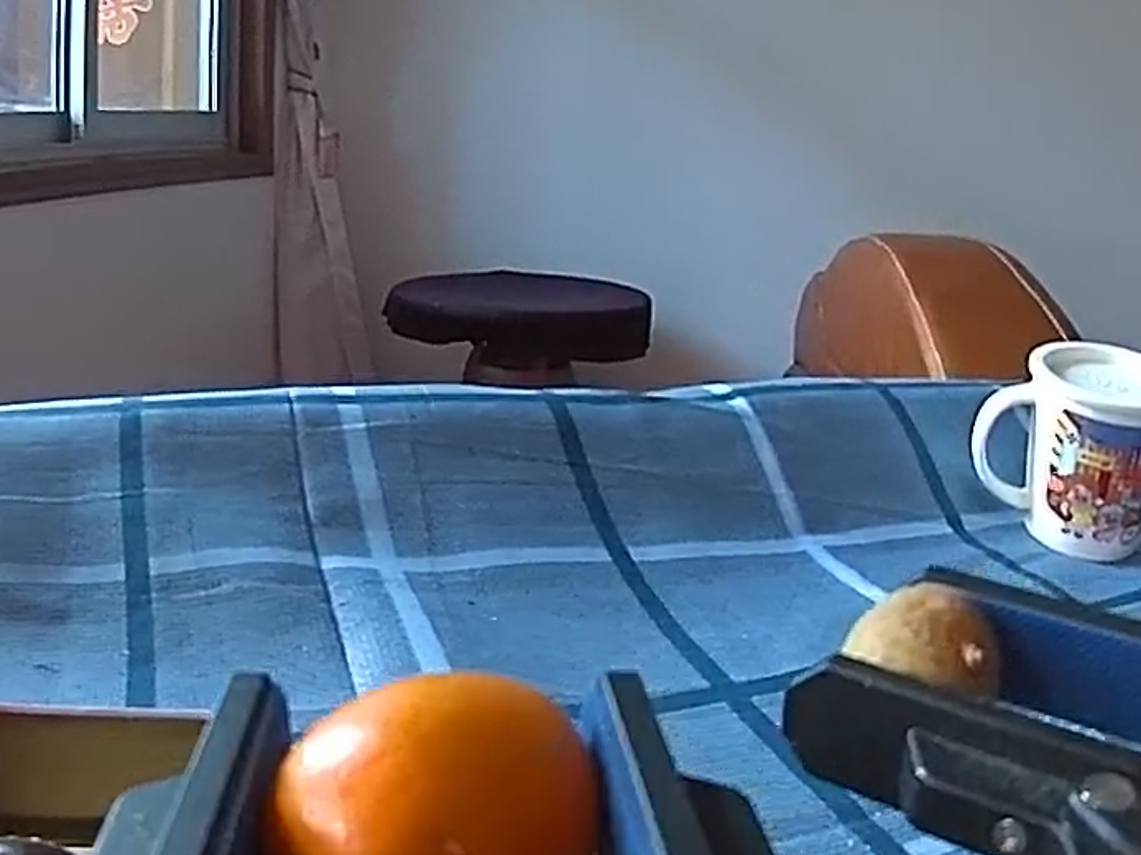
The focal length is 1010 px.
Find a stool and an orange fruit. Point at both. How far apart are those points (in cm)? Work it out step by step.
Stool: at (520, 326), depth ≈ 213.0 cm
Orange fruit: at (428, 831), depth ≈ 8.9 cm
Difference across the image ≈ 34.6 cm
Depth difference = 213.0 − 8.9 = 204.1 cm
Distance = √(difference across the image² + depth difference²) = √(34.6² + 204.1²) = 207.0 cm
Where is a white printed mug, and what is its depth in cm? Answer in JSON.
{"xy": [1113, 408], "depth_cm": 41.7}
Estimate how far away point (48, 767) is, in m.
0.246
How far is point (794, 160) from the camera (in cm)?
235.7
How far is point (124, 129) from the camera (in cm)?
193.5
